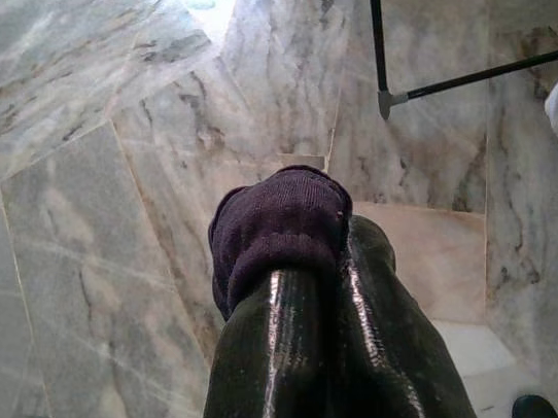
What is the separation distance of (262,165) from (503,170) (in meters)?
0.468

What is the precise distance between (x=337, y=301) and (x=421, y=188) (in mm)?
774

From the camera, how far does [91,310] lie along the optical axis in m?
0.831

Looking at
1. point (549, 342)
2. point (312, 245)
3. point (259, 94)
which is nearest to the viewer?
point (312, 245)

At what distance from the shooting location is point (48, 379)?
79.6 cm

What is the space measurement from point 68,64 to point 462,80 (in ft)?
3.106

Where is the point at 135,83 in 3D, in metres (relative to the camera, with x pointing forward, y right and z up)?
(1.029, -0.344, 0.300)

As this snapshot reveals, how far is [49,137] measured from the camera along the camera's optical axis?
1017mm

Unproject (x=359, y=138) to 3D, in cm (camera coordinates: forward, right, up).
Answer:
(86.0, 16.6, 14.3)

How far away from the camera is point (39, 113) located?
1.052 m

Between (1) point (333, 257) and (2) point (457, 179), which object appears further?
(2) point (457, 179)

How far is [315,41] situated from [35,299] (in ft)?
2.683

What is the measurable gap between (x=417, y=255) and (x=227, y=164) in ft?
1.397

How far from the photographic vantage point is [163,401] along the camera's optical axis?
74.1cm

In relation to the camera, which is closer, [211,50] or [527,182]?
[527,182]

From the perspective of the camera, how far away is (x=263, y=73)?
0.970 meters

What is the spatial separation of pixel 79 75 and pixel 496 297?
1.060 m

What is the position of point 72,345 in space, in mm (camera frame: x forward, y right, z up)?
(811, -394, -262)

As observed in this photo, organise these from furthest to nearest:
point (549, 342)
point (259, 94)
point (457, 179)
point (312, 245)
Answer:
1. point (259, 94)
2. point (457, 179)
3. point (549, 342)
4. point (312, 245)

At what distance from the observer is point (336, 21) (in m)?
0.989

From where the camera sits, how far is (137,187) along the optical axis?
36.04 inches

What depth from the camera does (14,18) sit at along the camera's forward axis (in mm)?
1204
